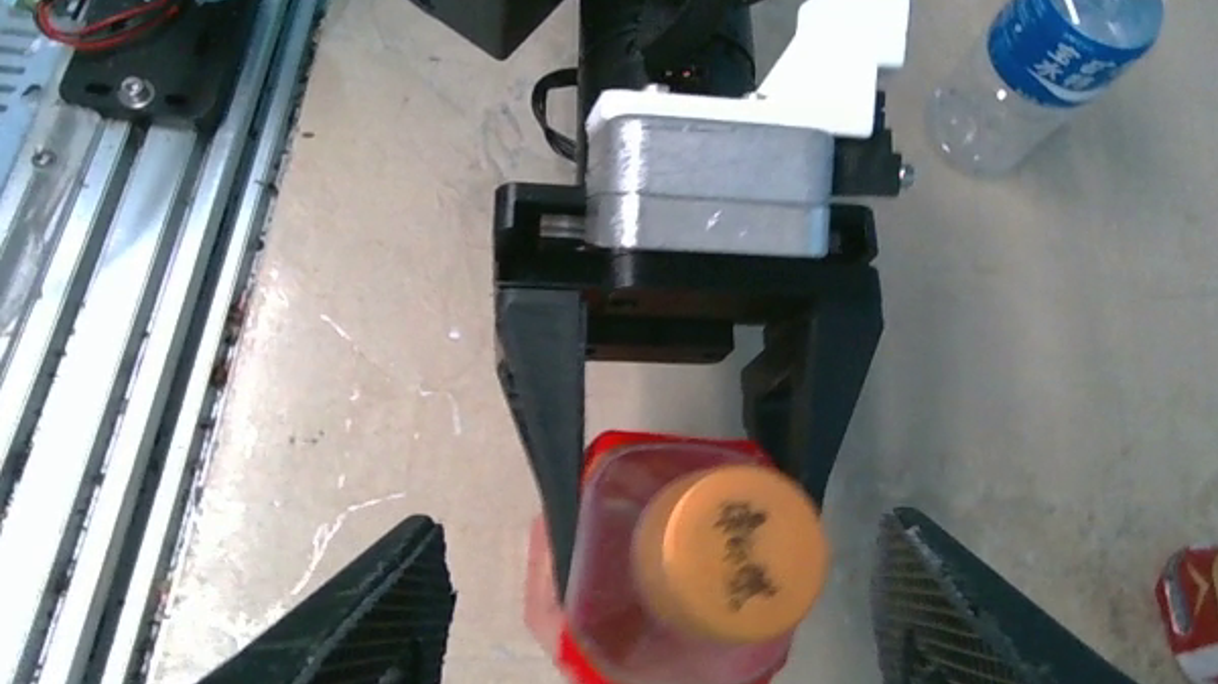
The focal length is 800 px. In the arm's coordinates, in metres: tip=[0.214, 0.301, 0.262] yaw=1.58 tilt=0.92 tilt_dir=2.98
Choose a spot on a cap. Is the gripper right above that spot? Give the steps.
Cap: pixel (737, 555)
Where the gripper would land: (579, 589)
Offset right in the image ≈ 0.021 m
Offset up in the image ≈ 0.003 m
Image right, in the arm's axes = (cos(yaw), sin(yaw)) = (cos(1.58), sin(1.58)) = (-0.009, 1.000)
Image up, in the arm's axes = (-sin(yaw), cos(yaw)) = (-1.000, -0.009)
Move = offset right * image right + offset up * image up = 0.021 * (-0.009, 1.000) + 0.003 * (-1.000, -0.009) = (-0.003, 0.021) m
New position = tip + move = (0.214, 0.301) + (-0.003, 0.021) = (0.211, 0.322) m
Length of the move = sqrt((-0.003)^2 + 0.021^2) = 0.021 m
Lined up (within 0.02 m)? 0.021 >= 0.02, so no
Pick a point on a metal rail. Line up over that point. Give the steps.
Metal rail: pixel (122, 266)
Where the gripper would land: (579, 589)
Offset right in the image ≈ -0.189 m
Offset up in the image ≈ 0.141 m
Image right, in the arm's axes = (cos(yaw), sin(yaw)) = (cos(1.58), sin(1.58)) = (-0.009, 1.000)
Image up, in the arm's axes = (-sin(yaw), cos(yaw)) = (-1.000, -0.009)
Move = offset right * image right + offset up * image up = -0.189 * (-0.009, 1.000) + 0.141 * (-1.000, -0.009) = (-0.139, -0.190) m
New position = tip + move = (0.214, 0.301) + (-0.139, -0.190) = (0.075, 0.111) m
Length of the move = sqrt((-0.139)^2 + (-0.190)^2) = 0.235 m
Lined up before moving (within 0.02 m)? 0.235 >= 0.02, so no
